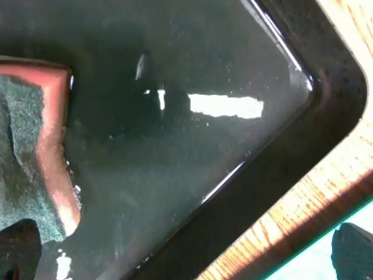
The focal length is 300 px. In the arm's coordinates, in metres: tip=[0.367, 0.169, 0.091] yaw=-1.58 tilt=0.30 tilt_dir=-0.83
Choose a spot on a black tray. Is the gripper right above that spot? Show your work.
Black tray: pixel (337, 86)
Going straight down, the gripper lands at: (150, 146)
Gap right in the picture ≈ 0.108 m
Gap up in the picture ≈ 0.038 m
Picture right, in the arm's axes = (cos(yaw), sin(yaw)) = (cos(-1.58), sin(-1.58)) = (-0.009, -1.000)
Picture up, in the arm's axes = (-sin(yaw), cos(yaw)) = (1.000, -0.009)
Move = gap right × picture right + gap up × picture up = 0.108 × (-0.009, -1.000) + 0.038 × (1.000, -0.009) = (0.037, -0.108) m
Goal = tip + move = (0.367, 0.169) + (0.037, -0.108) = (0.404, 0.061) m
Distance to move = √(0.037² + (-0.108)²) = 0.114 m
Lined up (within 0.02 m)? 0.114 ≥ 0.02, so no
